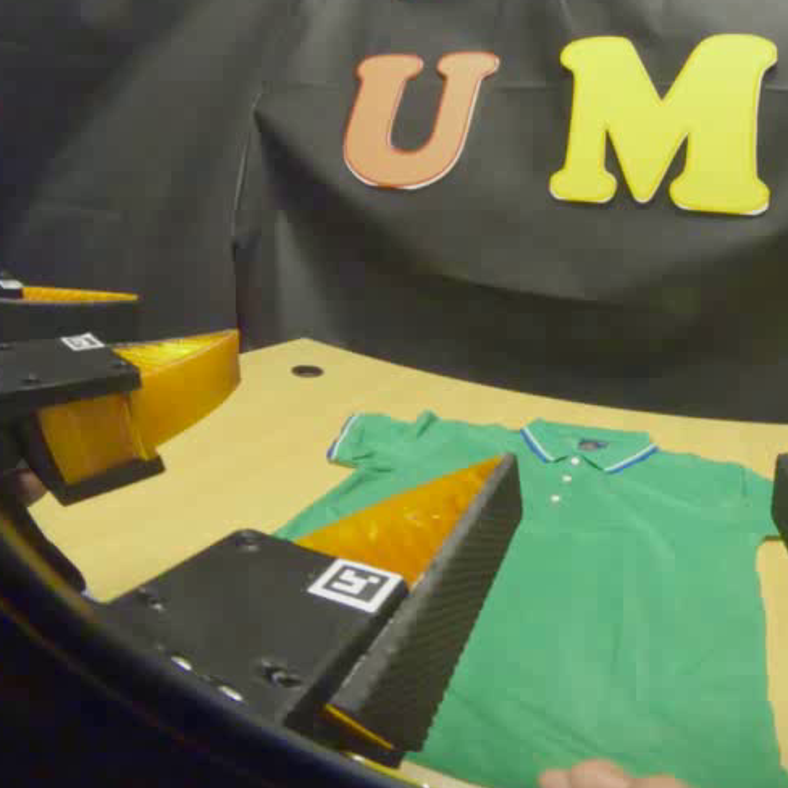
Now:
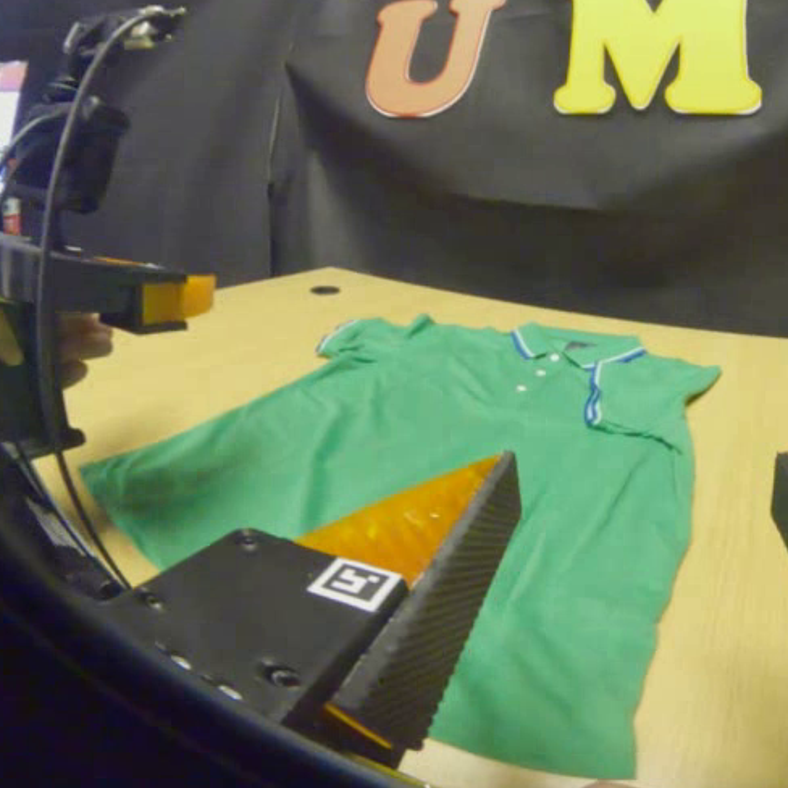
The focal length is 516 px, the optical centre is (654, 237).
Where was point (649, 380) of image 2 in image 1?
[673, 481]
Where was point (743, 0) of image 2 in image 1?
[756, 94]
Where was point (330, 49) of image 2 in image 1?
[303, 100]
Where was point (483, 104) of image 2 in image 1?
[472, 181]
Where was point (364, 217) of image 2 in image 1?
[340, 290]
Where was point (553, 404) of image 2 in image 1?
[591, 517]
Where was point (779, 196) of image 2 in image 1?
[778, 292]
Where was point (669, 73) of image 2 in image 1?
[674, 166]
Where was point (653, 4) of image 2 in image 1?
[660, 89]
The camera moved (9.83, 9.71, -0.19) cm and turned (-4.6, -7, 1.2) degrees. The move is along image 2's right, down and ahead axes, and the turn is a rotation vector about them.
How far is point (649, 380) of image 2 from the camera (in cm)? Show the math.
In image 1: (673, 481)
Lens distortion: too large to triangulate
Estimated depth ≈ 53.8 cm
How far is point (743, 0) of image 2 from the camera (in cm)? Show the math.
In image 1: (756, 94)
Lens distortion: too large to triangulate
Estimated depth ≈ 70.4 cm
